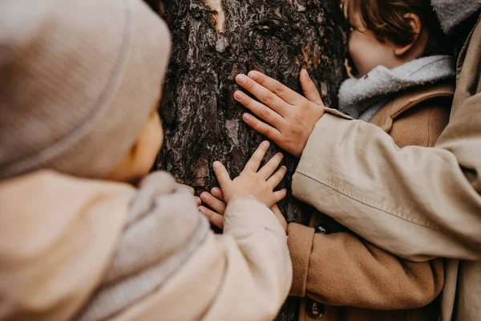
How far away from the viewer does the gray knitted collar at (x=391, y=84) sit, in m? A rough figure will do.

0.90 m

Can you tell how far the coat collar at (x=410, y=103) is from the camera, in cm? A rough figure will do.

88 cm

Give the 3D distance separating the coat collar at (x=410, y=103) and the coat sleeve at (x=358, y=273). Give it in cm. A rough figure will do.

29 cm

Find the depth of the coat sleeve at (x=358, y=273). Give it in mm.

805 mm

